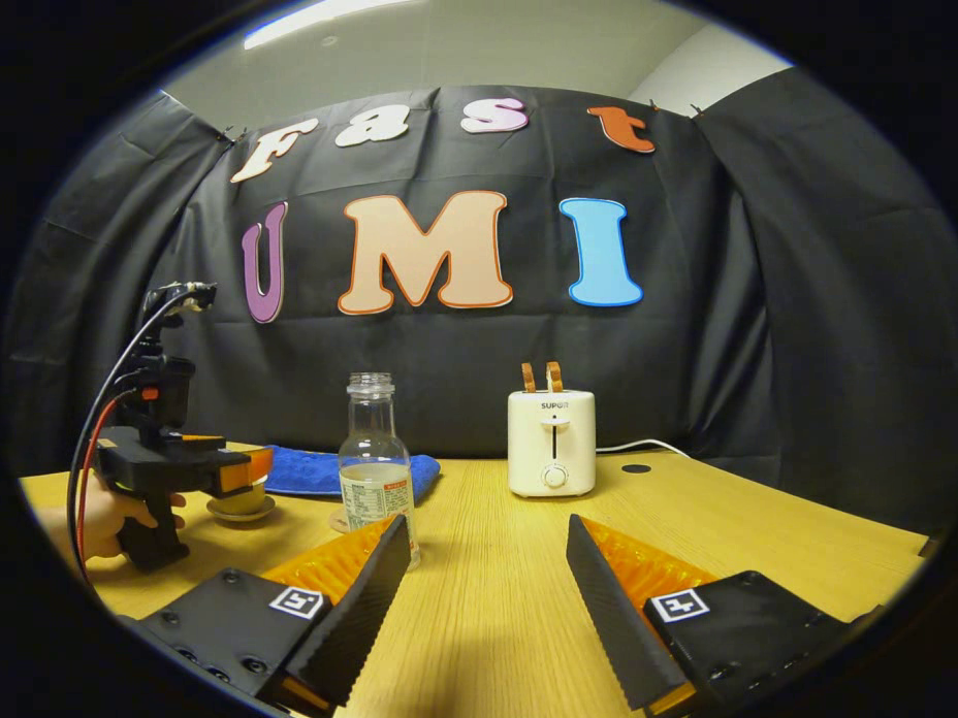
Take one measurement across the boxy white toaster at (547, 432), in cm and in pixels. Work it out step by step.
Actual span ≈ 12.3 cm
Endpoints: (508, 432), (595, 432)
Span in the image = 595 - 508 = 87 px
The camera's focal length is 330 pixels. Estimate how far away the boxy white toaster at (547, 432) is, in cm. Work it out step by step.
Depth = focal length × actual span / span in the image = 330 × 12.3 / 87 = 46.7 cm
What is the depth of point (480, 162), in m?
0.648
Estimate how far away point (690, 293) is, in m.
0.627
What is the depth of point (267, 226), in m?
0.544
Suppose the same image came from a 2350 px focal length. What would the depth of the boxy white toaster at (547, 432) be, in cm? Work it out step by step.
Depth = focal length × actual span / span in the image = 2350 × 12.3 / 87 = 332.2 cm
